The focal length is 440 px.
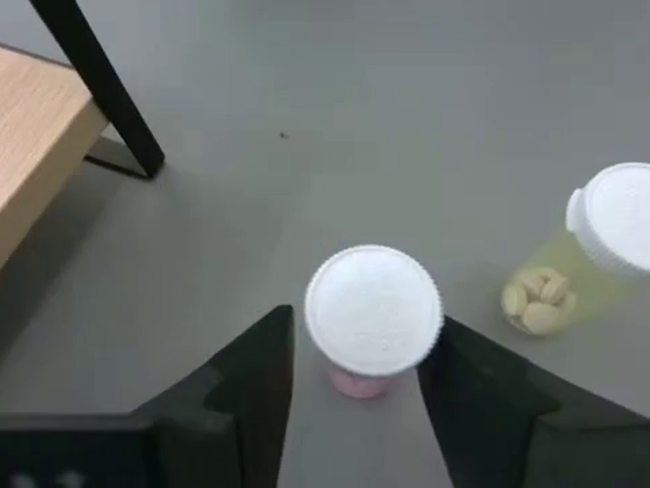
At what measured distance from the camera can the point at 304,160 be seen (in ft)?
0.58

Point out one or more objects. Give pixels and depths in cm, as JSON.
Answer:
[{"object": "pink bottle", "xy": [373, 311], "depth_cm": 8.5}, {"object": "yellow bottle", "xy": [616, 243], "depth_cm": 9.2}]

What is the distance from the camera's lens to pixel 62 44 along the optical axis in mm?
113

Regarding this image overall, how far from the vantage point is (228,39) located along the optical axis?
206mm

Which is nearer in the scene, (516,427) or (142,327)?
(516,427)

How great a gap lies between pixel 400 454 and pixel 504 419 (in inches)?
3.04

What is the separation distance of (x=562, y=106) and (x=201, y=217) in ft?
0.51

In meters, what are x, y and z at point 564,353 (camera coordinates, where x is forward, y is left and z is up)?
(0.143, -0.077, -0.035)

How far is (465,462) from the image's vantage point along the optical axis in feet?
0.26

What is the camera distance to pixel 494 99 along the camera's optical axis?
18.6cm

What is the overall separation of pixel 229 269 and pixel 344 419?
0.07 metres

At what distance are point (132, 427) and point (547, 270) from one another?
0.378ft

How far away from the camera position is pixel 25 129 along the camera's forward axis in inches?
5.07

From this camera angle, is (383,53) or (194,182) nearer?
(194,182)

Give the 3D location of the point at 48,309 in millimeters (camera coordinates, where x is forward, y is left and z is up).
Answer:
(154, 100, -24)

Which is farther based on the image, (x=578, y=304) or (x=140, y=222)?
(x=140, y=222)

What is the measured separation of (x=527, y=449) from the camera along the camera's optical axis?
2.33 inches

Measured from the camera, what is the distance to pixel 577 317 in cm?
12.5
